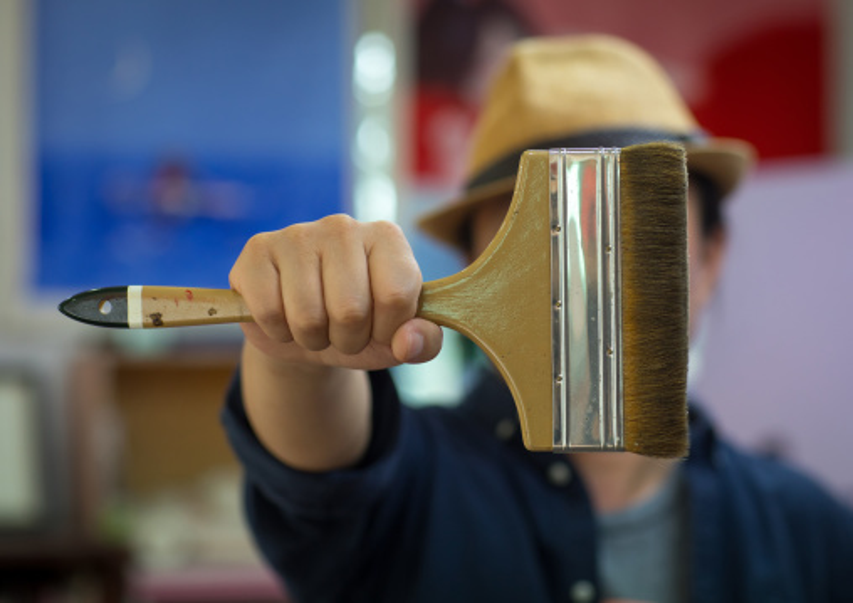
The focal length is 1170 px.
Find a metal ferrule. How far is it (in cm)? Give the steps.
Position in the image: (586, 299)
Edges: (583, 152), (590, 447)
Size in pixels = √((590 - 583)² + (447 - 152)²) = 295 px
True size ≈ 13.6 cm
Distance = focal length · true size / size in pixels = 1170 · 13.6 / 295 = 53.9 cm
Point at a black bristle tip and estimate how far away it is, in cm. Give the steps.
Position in the image: (654, 298)
Edges: (650, 143), (657, 456)
Size in pixels = √((657 - 650)² + (456 - 143)²) = 313 px
True size ≈ 14.3 cm
Distance = focal length · true size / size in pixels = 1170 · 14.3 / 313 = 53.5 cm
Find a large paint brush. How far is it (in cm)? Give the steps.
Position in the image: (543, 299)
Edges: (64, 309), (684, 299)
Size in pixels = √((684 - 64)² + (309 - 299)²) = 620 px
True size ≈ 28.5 cm
Distance = focal length · true size / size in pixels = 1170 · 28.5 / 620 = 53.8 cm
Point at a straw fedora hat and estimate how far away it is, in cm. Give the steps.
Position in the image: (580, 120)
Edges: (472, 140), (748, 143)
Size in pixels = √((748 - 472)² + (143 - 140)²) = 276 px
True size ≈ 19.1 cm
Distance = focal length · true size / size in pixels = 1170 · 19.1 / 276 = 81.0 cm
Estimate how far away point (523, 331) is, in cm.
54.6
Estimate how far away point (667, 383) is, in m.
0.539
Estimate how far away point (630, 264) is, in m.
0.538
